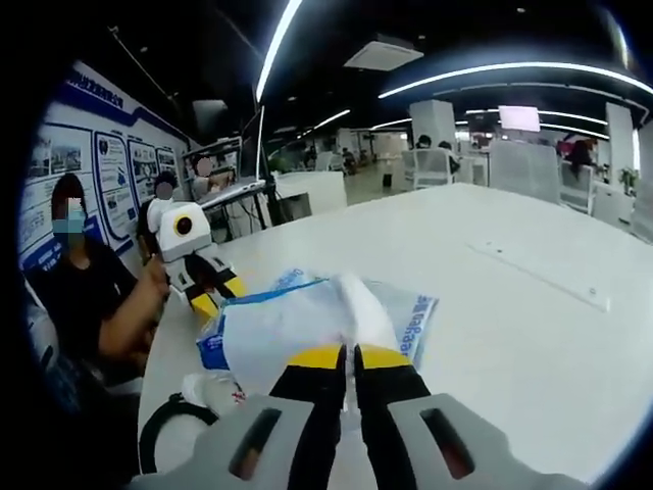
Query: How far away from the viewer does pixel (189, 146) sit? Tell me briefly.
Result: Roughly 381.7 centimeters.
Query: How far is pixel (306, 315) from pixel (427, 84)? Tell me briefly.
Result: About 519.4 centimeters apart.
Query: Along the optical axis, what's the offset from pixel (306, 315) to pixel (331, 134)? Answer in a sentence.
Result: Pixel (331, 134) sits 495.2 centimeters further back.
Query: Compared with pixel (512, 242), is pixel (199, 380) farther from the camera? Write 1 for yes and 0 for no.
Result: 0
Query: Of pixel (427, 84) and pixel (235, 312), which lies nearer to the camera? Answer in a sentence.
Result: Pixel (235, 312) is nearer.
Query: Give an estimate of the distance between pixel (199, 380) and pixel (189, 146). Answer in a sentence.
Result: The distance is about 583.7 centimeters.
Query: how far between pixel (235, 312) and pixel (331, 134)
Tell me briefly.
Result: Roughly 581.7 centimeters.
